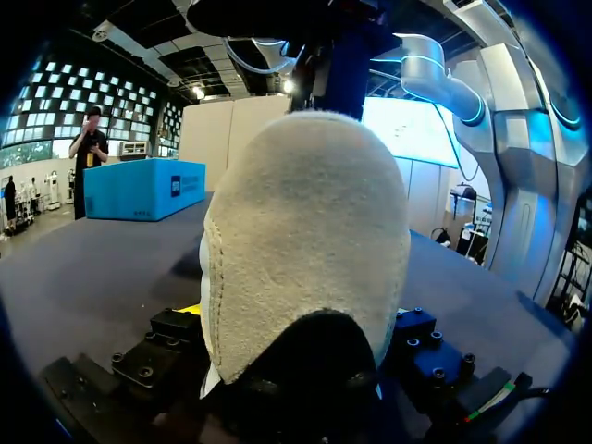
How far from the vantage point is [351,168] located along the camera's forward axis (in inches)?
1.71

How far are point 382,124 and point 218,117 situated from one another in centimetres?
200.6

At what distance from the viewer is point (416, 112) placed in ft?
4.68

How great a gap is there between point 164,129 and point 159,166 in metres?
5.84

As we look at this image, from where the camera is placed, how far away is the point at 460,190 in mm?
2022

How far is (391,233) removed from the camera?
0.161 ft

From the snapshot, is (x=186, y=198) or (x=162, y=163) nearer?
(x=162, y=163)

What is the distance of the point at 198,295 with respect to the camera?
155 mm

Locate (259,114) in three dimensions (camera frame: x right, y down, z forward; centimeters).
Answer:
(-43.0, -138.6, 210.5)

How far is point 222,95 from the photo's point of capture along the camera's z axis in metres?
4.48

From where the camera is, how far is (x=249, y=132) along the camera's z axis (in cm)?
218.7

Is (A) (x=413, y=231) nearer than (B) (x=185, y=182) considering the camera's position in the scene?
Yes

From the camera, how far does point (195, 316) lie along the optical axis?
0.230ft

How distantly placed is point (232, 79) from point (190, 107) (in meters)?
2.67

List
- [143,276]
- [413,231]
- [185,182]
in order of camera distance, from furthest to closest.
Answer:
[185,182]
[413,231]
[143,276]

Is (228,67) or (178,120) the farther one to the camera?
(178,120)

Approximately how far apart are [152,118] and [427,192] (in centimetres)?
648.2

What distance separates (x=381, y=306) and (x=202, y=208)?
571mm

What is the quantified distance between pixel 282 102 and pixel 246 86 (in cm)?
324.8

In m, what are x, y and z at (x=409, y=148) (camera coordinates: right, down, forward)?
(1.115, -0.757, 1.552)

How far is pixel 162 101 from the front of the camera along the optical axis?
3794 millimetres

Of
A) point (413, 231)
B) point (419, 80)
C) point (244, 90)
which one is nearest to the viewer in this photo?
point (419, 80)

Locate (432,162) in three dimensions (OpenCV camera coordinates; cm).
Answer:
(132.8, -61.7, 146.5)
